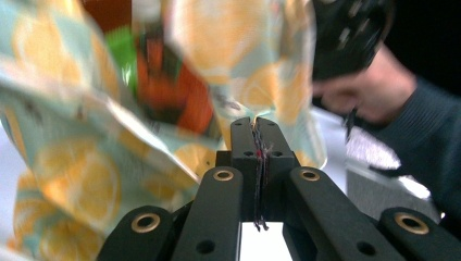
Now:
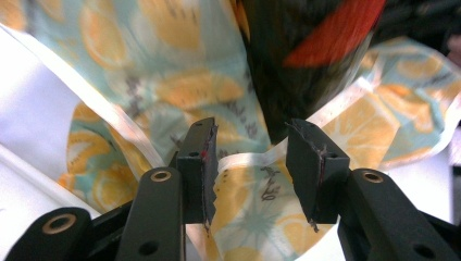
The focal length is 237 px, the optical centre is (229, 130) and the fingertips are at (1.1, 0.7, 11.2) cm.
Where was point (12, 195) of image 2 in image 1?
out of view
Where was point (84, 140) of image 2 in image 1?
[31, 206]
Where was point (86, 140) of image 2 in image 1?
[33, 205]
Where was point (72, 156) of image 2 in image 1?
[20, 219]
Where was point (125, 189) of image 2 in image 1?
[69, 241]
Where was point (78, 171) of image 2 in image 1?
[26, 231]
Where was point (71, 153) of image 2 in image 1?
[18, 218]
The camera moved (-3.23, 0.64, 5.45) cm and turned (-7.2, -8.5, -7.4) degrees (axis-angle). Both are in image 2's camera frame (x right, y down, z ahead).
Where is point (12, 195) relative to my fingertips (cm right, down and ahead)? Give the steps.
In image 1: out of view, so can't triangulate
Estimated depth ≈ 15.9 cm
Right of the camera = (x - centre x) * depth / focal length = (12 - 229) * 15.9 / 237 = -14.6 cm
Down from the camera = (y - centre y) * depth / focal length = (195 - 130) * 15.9 / 237 = 4.4 cm
From the fingertips = (right, down, depth) - fingertips = (-14.6, 4.4, 15.9) - (1.1, 0.7, 11.2) = (-15.7, 3.7, 4.7) cm
Between the fingers? no
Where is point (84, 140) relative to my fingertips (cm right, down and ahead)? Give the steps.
In image 1: (31, 206)
Lens distortion: small
Without the rotation = (31, 206) rotated by (7.2, 8.5, 7.4) degrees = (83, 148)
Parallax in y = 148 - 140 = 8 px, too small to triangulate
Estimated depth ≈ 16.0 cm
Right of the camera = (x - centre x) * depth / focal length = (84 - 229) * 16.0 / 237 = -9.8 cm
Down from the camera = (y - centre y) * depth / focal length = (140 - 130) * 16.0 / 237 = 0.7 cm
From the fingertips = (right, down, depth) - fingertips = (-9.8, 0.7, 16.0) - (1.1, 0.7, 11.2) = (-10.9, 0.0, 4.8) cm
Between the fingers? no
